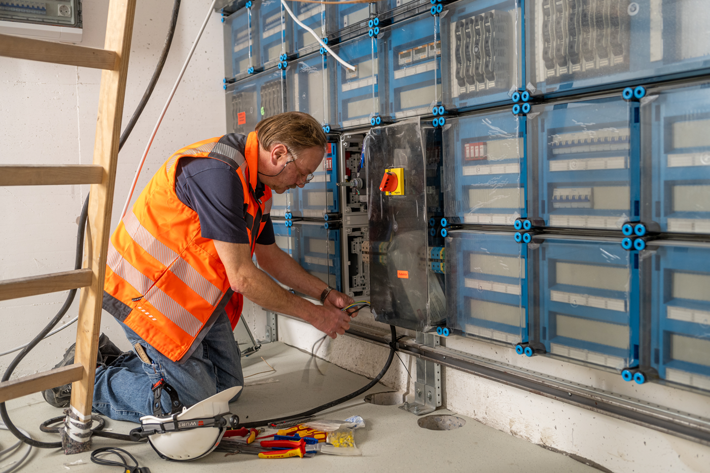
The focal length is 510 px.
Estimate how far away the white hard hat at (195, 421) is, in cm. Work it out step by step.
Opposite edges: (140, 421), (241, 387)
Actual size ~ 34.8 cm
Size in pixels = sqrt((241 - 140)**2 + (421 - 387)**2) = 107 px
Distance = focal length * actual size / size in pixels = 510 * 34.8 / 107 = 165.9 cm
